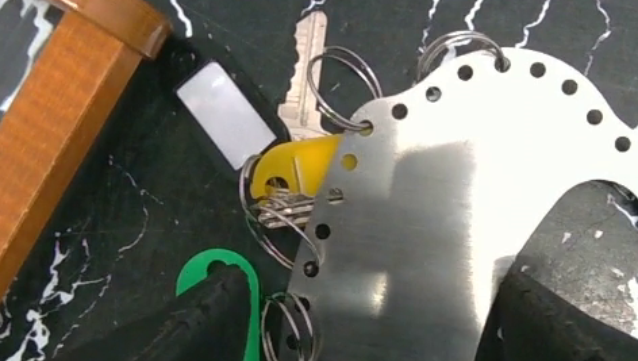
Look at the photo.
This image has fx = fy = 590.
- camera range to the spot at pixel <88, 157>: 17.6 centimeters.
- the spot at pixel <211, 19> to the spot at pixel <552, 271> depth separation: 2.8 centimeters.
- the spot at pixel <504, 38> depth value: 15.6 centimeters.
